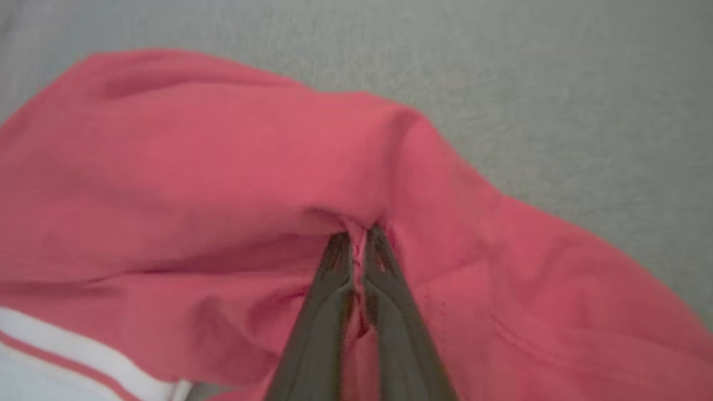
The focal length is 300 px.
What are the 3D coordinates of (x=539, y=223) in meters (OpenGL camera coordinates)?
(0.077, -0.009, -0.125)

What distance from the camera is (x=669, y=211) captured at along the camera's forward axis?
0.14 meters

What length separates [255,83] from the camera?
0.14 meters

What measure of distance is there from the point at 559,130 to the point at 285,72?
0.473ft

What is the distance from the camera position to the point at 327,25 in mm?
177

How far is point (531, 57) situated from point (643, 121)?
0.218 feet

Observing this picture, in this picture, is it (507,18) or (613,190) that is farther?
(507,18)

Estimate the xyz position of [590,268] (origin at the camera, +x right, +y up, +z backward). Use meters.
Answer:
(0.092, -0.027, -0.115)

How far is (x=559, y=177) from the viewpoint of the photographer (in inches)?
5.53

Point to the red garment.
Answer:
(209, 175)

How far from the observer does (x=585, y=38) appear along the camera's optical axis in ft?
0.57

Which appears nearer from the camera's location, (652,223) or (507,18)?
(652,223)

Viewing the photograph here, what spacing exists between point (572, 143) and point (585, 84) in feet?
0.13

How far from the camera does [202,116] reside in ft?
0.39

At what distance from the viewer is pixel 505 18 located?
0.585ft

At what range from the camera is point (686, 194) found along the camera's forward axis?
139 mm

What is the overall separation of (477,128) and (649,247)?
0.307ft

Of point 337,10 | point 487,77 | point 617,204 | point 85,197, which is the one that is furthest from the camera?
point 337,10
